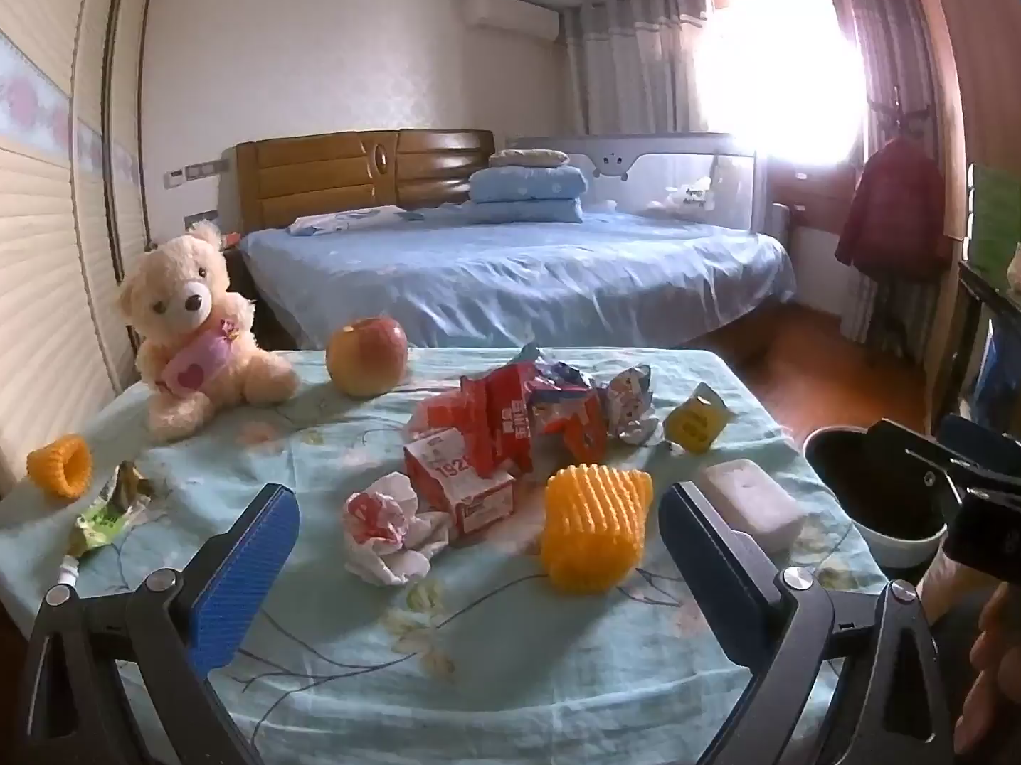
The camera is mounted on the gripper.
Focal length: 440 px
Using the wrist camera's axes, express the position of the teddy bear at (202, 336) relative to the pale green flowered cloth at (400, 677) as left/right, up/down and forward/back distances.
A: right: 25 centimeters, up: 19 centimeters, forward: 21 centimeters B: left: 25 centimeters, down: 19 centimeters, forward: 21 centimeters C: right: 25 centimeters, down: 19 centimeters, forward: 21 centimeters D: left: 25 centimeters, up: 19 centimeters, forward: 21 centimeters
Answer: D
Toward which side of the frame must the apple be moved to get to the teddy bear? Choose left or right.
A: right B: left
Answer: B
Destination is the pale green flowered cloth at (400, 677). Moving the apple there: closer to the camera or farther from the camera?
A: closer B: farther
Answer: A
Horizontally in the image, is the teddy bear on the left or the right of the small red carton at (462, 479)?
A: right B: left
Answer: B
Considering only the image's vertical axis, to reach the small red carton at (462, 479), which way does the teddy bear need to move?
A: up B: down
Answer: B
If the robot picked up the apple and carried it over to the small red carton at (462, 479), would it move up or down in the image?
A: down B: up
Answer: A
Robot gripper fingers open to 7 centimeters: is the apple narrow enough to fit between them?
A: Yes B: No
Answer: B
